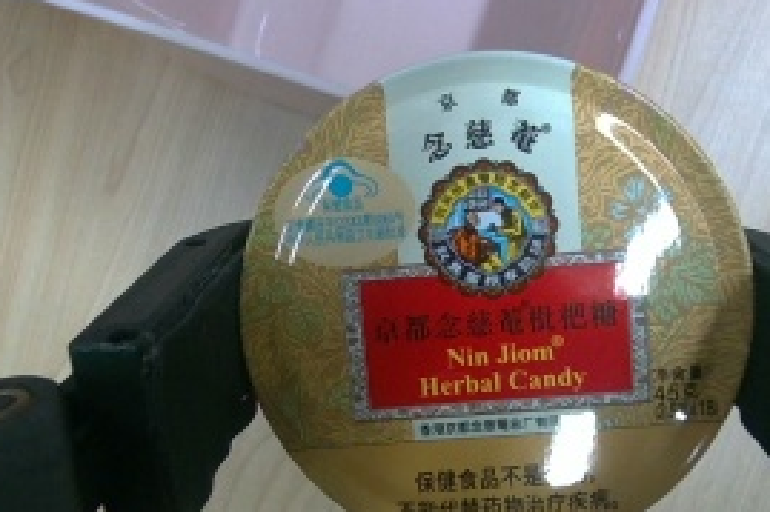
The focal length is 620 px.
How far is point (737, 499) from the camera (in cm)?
25.6
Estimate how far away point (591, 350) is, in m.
0.083
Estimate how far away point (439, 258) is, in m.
0.082
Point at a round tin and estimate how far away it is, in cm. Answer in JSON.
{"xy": [496, 301], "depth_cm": 8.2}
